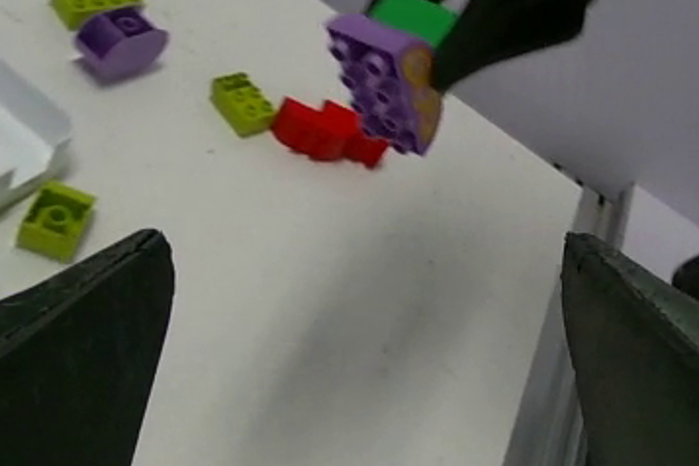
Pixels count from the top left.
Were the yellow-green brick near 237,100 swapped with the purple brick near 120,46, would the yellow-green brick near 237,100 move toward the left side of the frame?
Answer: yes
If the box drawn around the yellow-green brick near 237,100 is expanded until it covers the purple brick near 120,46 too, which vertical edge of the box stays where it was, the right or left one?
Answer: right
